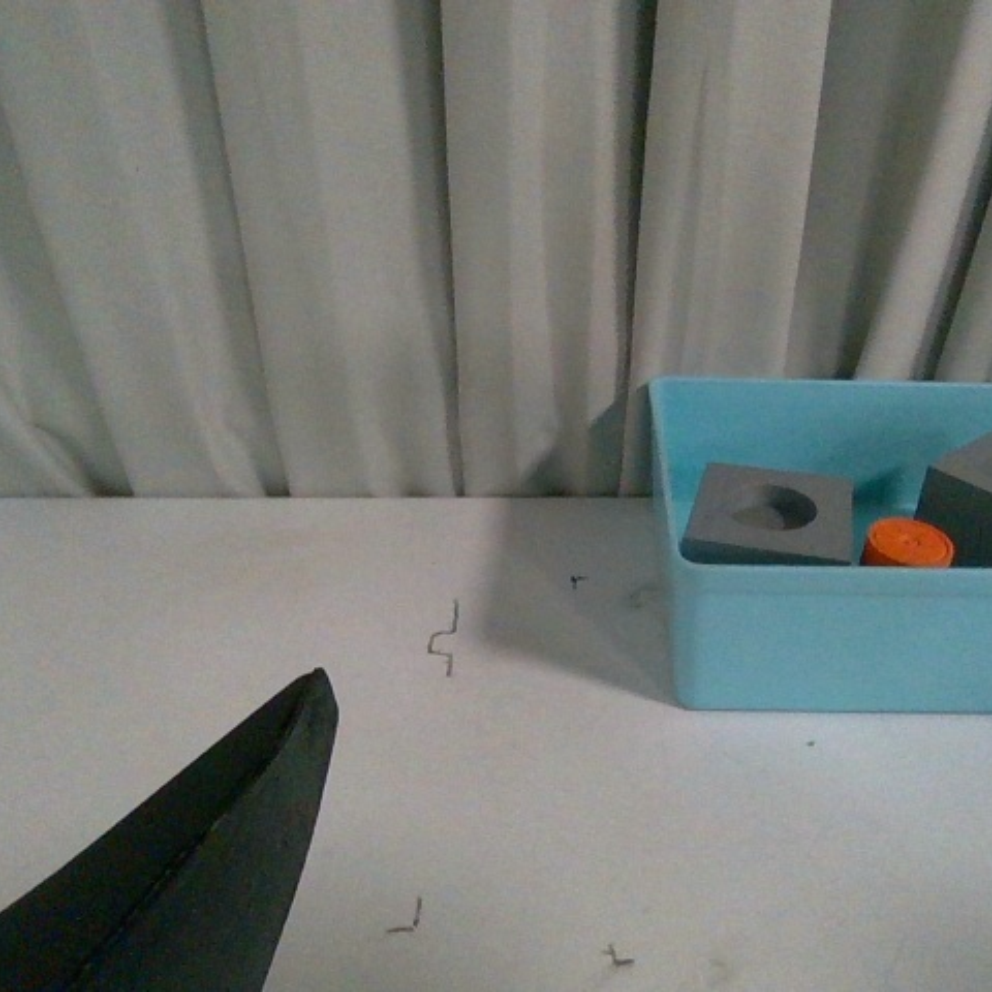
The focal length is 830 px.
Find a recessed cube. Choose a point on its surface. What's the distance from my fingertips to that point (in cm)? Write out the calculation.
Where the fingertips would meet: at (650, 681), depth ≈ 10.2 cm
Recessed cube: at (755, 515), depth ≈ 48.5 cm
Forward = object depth − fingertip depth = 48.5 − 10.2 = 38.3 cm
Right of the fingertips ≈ 9.5 cm
Down from the fingertips ≈ -1.7 cm
Distance = √(forward² + right² + down²) = √(38.3² + 9.5² + (-1.7)²) = 39.5 cm
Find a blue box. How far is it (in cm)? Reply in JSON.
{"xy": [966, 649], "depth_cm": 42.5}
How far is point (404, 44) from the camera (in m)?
0.467
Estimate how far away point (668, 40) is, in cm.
45.6
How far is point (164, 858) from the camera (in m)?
0.068
